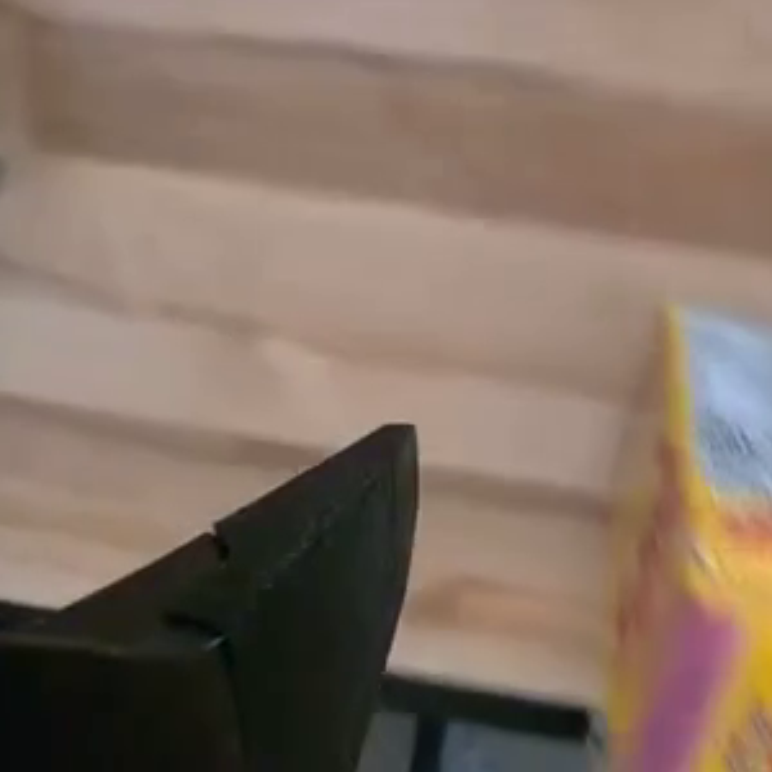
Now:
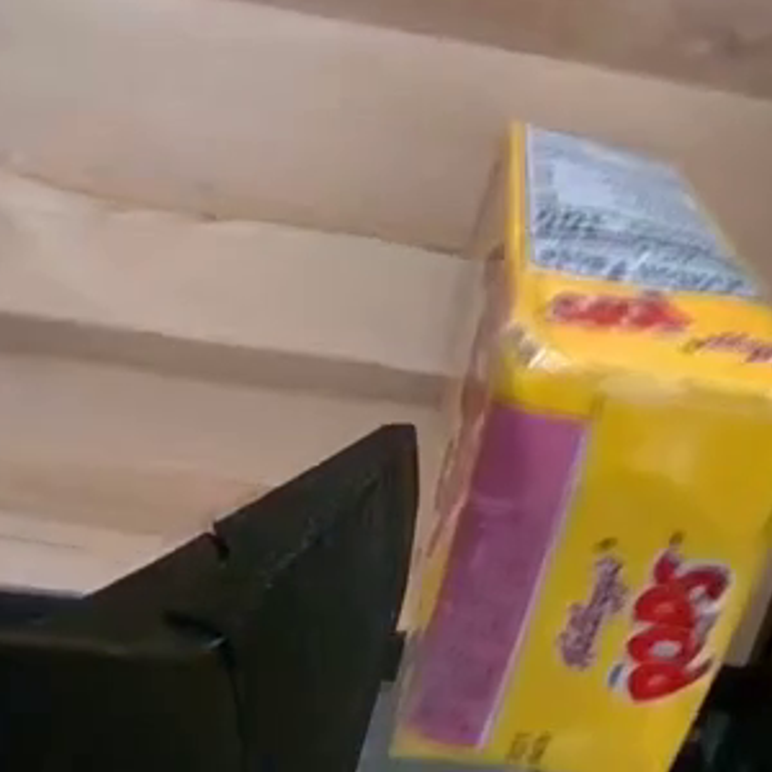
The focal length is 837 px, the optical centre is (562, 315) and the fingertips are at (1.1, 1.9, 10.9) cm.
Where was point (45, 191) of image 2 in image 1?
[307, 353]
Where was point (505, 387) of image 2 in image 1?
[687, 588]
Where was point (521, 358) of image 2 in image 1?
[696, 570]
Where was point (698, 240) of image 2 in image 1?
out of view
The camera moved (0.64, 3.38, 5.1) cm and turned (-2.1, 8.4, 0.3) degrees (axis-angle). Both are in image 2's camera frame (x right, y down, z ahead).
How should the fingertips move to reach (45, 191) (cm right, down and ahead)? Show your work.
Match in image 1: (307, 353)
Lens distortion: small
With the camera's turn undone = (307, 353) rotated by (2.1, -8.4, -0.3) degrees = (166, 325)
Disparity in y = 325 - 191 = 134 px
Pixels from centre = 325 - 315 = 10 px
Depth = (focal length · move down - pixels from centre · move ahead) / disparity = (837 · 3.38 - 10 · 5.1) / 134 = (2829.06 - 51) / 134 = 2778.06 / 134 = 20.7 cm
Right of the camera = (x - centre x) · depth / focal length = (45 - 562) · 20.7 / 837 = -12.8 cm
Down from the camera = (y - centre y) · depth / focal length = (191 - 315) · 20.7 / 837 = -3.1 cm
From the fingertips = (right, down, depth) - fingertips = (-12.8, -3.1, 20.7) - (1.1, 1.9, 10.9) = (-13.9, -5.0, 9.8) cm
Between the fingers? no
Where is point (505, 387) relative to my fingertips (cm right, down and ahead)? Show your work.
Match in image 1: (687, 588)
Lens distortion: small
With the camera's turn undone = (687, 588) rotated by (2.1, -8.4, -0.3) degrees = (564, 551)
Disparity in y = 551 - 387 = 164 px
Pixels from centre = 551 - 315 = 236 px
Depth = (focal length · move down - pixels from centre · move ahead) / disparity = (837 · 3.38 - 236 · 5.1) / 164 = (2829.06 - 1203.6) / 164 = 1625.46 / 164 = 9.9 cm
Right of the camera = (x - centre x) · depth / focal length = (505 - 562) · 9.9 / 837 = -0.7 cm
Down from the camera = (y - centre y) · depth / focal length = (387 - 315) · 9.9 / 837 = 0.9 cm
From the fingertips = (right, down, depth) - fingertips = (-0.7, 0.9, 9.9) - (1.1, 1.9, 10.9) = (-1.8, -1.0, -1.0) cm
Between the fingers? maybe
